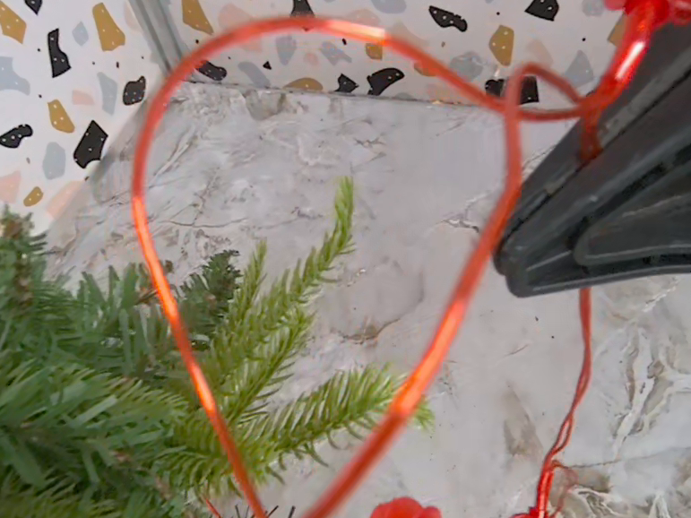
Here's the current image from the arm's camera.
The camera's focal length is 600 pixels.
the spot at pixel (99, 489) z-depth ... 14.5 centimeters
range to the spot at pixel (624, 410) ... 43.5 centimeters
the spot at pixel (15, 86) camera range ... 64.0 centimeters
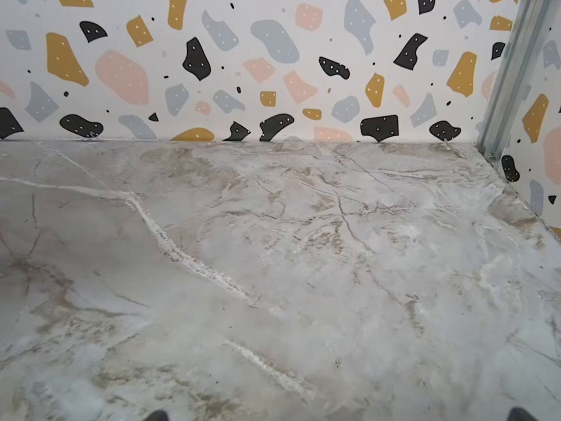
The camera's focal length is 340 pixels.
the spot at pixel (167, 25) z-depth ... 43.2 centimeters
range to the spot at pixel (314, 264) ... 27.4 centimeters
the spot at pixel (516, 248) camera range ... 27.4 centimeters
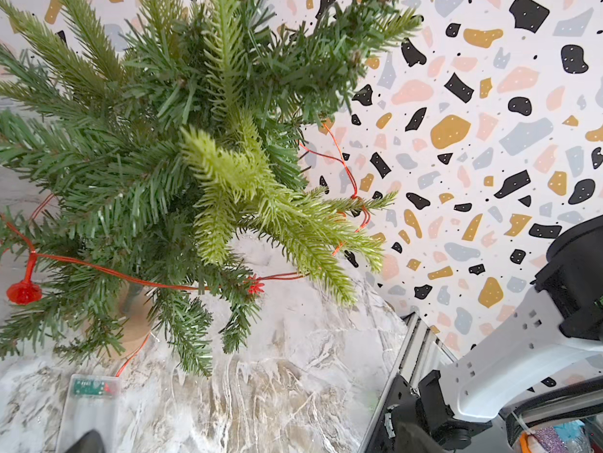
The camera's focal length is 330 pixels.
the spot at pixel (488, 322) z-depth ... 75.6 centimeters
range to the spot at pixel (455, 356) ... 80.2 centimeters
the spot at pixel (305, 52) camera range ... 16.3 centimeters
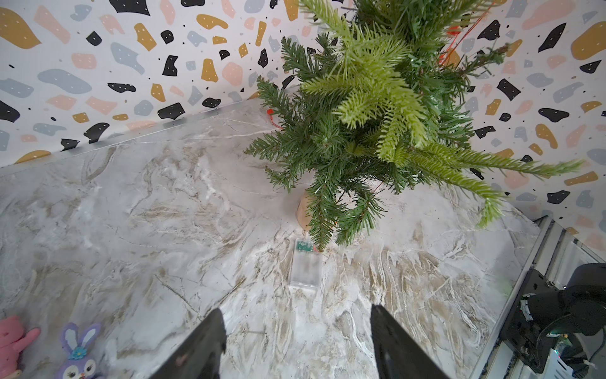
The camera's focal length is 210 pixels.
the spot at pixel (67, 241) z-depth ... 33.2 centimeters
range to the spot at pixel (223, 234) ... 38.5 centimeters
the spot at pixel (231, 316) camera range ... 32.4 centimeters
